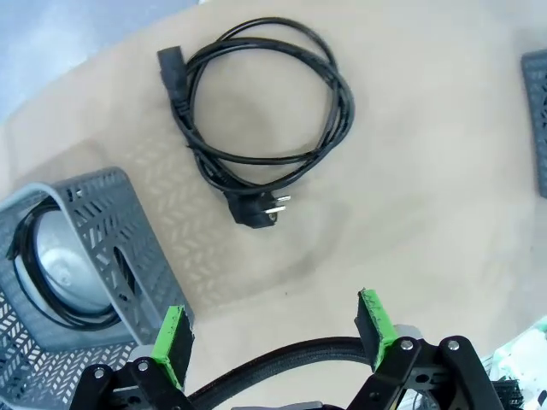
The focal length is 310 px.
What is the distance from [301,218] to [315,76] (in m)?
0.14

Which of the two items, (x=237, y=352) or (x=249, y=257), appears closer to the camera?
(x=249, y=257)

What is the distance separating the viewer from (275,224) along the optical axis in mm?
305

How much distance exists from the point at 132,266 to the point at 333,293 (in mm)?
215

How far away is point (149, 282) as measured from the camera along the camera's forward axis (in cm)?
25.2

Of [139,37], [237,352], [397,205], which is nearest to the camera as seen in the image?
[139,37]

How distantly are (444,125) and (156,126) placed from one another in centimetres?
28.8

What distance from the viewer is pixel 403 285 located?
0.34 meters

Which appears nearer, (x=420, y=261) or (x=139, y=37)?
(x=139, y=37)

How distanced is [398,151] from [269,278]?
0.619ft

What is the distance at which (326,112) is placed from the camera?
0.891 feet

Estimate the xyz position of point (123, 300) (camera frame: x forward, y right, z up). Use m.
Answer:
(0.197, -0.112, -0.057)

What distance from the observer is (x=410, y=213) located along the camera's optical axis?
313 millimetres

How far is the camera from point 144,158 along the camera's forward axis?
27.3cm

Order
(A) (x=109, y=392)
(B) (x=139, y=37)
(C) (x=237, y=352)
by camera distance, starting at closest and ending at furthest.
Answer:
(A) (x=109, y=392)
(B) (x=139, y=37)
(C) (x=237, y=352)

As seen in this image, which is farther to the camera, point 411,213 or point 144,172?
point 411,213

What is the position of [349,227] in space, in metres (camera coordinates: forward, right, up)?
(0.312, 0.072, -0.008)

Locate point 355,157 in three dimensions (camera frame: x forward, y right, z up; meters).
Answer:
(0.288, 0.074, 0.061)

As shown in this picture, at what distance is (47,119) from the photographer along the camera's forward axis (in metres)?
0.25

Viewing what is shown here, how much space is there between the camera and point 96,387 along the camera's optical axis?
0.08 m

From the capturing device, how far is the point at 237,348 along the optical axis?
356 millimetres

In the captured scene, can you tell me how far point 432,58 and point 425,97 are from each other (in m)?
0.04

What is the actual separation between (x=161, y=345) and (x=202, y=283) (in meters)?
0.22
